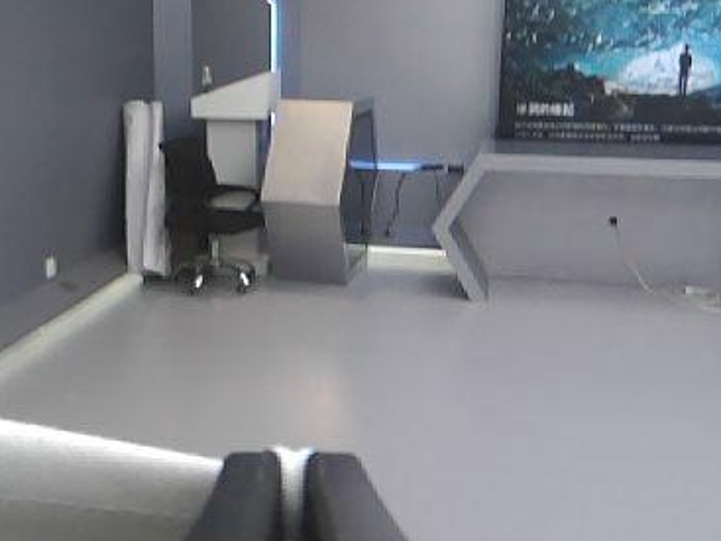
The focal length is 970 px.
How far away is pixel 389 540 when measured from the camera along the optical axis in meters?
0.095

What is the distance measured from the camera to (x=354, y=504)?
10.2 cm

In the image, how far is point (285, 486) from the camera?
4.33 inches

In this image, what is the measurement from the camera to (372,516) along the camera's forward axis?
10.0 cm

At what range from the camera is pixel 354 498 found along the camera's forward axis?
0.340 ft
